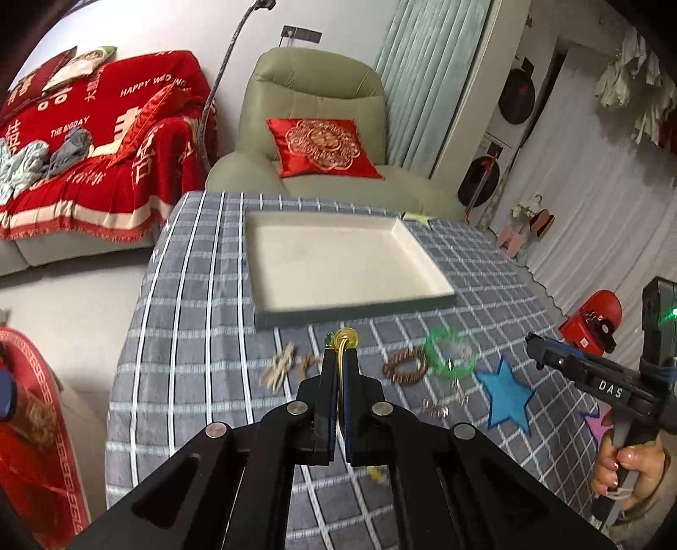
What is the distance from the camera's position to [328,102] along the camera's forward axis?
105.2 centimetres

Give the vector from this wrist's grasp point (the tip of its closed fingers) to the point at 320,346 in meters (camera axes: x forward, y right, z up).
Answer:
(0.151, -0.023, -0.028)

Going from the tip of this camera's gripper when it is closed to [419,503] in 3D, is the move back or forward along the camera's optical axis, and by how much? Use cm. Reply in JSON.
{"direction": "back", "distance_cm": 8.9}

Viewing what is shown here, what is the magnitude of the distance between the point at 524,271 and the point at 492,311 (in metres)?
2.119

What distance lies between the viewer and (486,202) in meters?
1.995

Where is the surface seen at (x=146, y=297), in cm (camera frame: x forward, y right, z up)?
(25.1, -23.5, -0.9)

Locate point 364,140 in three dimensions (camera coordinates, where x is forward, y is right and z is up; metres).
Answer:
(1.192, 0.121, 0.770)

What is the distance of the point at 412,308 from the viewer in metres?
0.346

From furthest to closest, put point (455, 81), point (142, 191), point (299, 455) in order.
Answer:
point (455, 81), point (142, 191), point (299, 455)

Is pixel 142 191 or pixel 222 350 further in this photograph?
pixel 142 191

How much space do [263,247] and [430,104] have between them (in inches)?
47.80

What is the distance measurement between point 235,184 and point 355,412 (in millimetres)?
715

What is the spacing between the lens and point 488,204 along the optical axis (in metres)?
2.101

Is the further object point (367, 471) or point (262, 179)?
point (262, 179)

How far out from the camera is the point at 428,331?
34.0 cm

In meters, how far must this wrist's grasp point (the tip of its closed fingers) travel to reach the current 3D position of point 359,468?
0.142

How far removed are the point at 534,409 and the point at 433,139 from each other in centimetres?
128.2

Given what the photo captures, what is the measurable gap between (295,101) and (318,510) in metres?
1.369

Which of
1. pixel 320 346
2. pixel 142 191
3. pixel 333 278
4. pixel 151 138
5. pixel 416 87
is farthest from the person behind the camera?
pixel 416 87

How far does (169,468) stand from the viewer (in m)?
0.045

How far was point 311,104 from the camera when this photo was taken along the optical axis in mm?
1020

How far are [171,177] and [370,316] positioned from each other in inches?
31.48

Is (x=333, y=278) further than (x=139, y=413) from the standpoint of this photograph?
Yes

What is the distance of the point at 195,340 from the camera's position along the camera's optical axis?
0.244 m

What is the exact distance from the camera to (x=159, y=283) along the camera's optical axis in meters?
0.270

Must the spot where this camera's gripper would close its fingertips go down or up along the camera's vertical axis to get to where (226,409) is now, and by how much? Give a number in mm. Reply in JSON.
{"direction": "down", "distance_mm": 75}

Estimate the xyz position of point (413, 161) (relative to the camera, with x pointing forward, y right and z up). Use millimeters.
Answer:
(1226, 380, 677)
